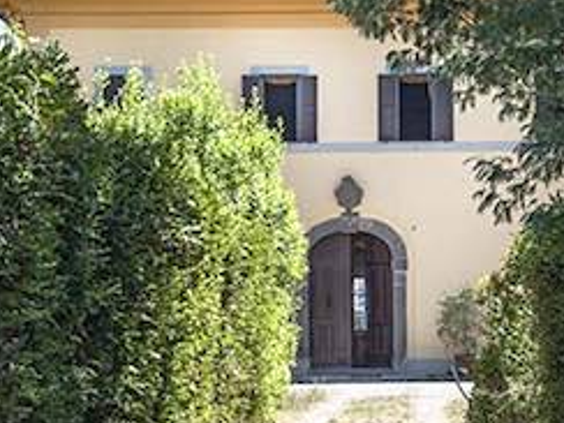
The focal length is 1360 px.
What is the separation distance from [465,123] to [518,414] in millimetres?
14388

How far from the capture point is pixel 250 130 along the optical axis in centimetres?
1423

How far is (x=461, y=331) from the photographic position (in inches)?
923

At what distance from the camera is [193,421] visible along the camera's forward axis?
9198mm

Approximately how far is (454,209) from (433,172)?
0.77 m

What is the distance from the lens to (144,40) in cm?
2416

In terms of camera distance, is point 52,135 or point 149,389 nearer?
point 52,135

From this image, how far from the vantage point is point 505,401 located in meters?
10.8

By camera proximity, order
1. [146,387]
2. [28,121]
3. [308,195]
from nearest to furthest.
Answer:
[28,121]
[146,387]
[308,195]

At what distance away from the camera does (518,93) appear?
841 cm

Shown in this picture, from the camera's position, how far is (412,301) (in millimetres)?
24393

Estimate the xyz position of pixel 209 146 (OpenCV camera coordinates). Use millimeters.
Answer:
(-564, -503, 10596)

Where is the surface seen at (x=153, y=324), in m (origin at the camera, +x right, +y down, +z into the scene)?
(-0.73, 0.65, 7.76)

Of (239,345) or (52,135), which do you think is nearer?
(52,135)

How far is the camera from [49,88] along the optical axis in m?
5.56

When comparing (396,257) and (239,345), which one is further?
(396,257)

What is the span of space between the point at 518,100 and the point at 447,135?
1594cm

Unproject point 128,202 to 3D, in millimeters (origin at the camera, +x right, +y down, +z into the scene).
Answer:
(-805, -48, 7169)

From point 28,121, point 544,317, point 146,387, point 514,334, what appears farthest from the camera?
point 514,334

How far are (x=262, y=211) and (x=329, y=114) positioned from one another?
11.1m

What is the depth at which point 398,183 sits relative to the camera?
2424cm

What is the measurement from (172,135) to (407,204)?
15.6 meters

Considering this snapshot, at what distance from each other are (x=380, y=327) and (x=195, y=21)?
254 inches
